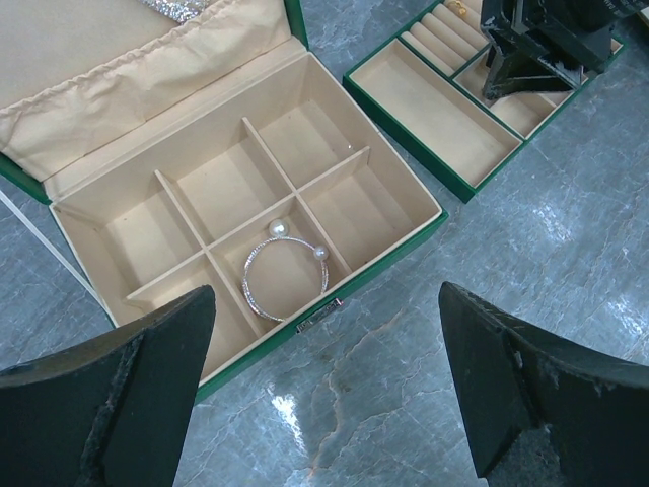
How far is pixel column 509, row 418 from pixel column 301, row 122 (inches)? I get 12.3 inches.
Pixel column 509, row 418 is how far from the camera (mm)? 91 millimetres, roughly.
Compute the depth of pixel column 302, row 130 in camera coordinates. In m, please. Close to 0.354 metres.
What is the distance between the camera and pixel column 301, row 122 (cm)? The camera is 35.6 centimetres from pixel column 301, row 122.
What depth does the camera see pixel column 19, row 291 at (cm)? Looks like 32.1 centimetres.
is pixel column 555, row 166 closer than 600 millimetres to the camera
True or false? true
